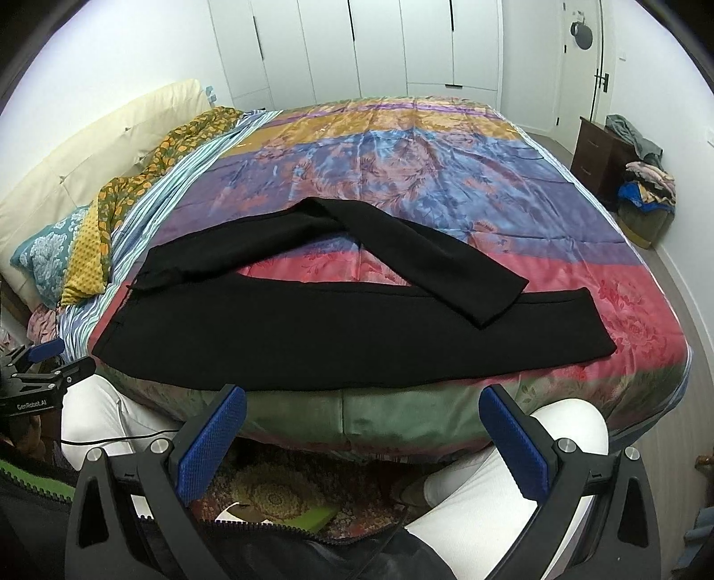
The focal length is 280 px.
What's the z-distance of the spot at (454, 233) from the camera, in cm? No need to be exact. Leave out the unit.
46
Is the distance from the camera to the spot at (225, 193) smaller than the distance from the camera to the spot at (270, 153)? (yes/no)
yes
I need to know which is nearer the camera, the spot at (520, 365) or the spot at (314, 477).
spot at (520, 365)
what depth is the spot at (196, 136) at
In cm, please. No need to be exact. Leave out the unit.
100
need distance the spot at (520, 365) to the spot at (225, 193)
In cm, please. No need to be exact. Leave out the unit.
82
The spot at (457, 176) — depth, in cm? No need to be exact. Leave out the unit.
59
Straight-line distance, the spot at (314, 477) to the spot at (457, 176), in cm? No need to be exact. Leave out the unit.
86
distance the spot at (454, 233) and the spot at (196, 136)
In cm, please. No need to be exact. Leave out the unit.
134
